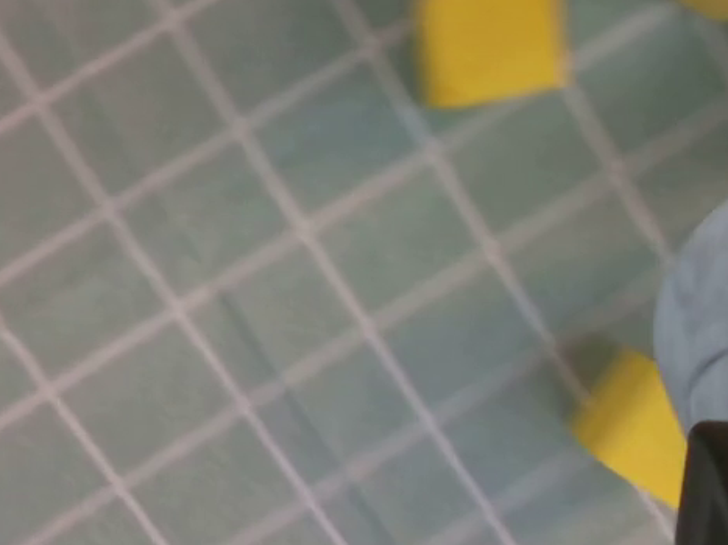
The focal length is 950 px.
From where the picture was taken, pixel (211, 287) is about 314 mm away.
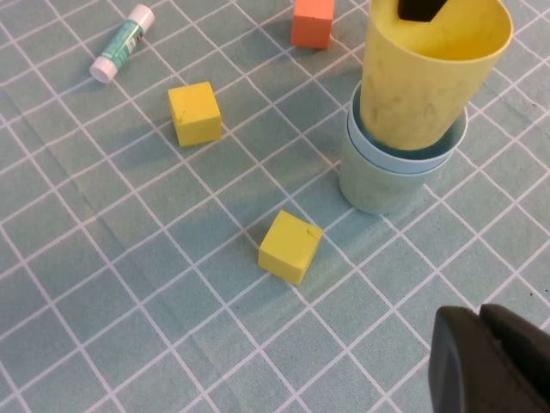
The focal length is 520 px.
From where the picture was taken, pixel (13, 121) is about 445 mm away.
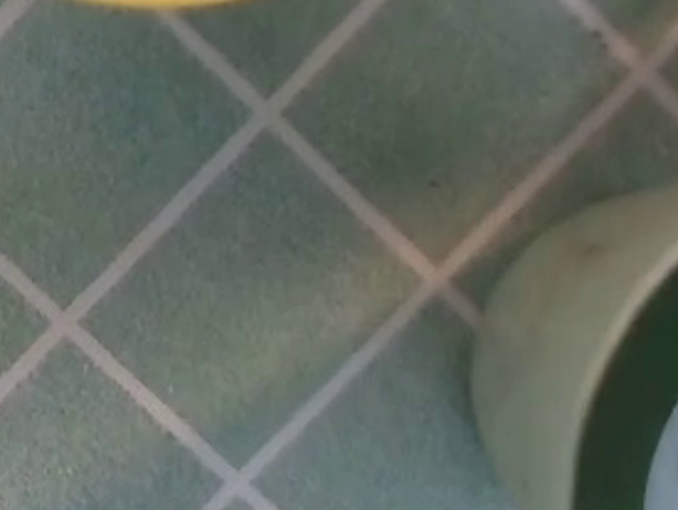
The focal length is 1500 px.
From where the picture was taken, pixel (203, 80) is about 246 mm away.
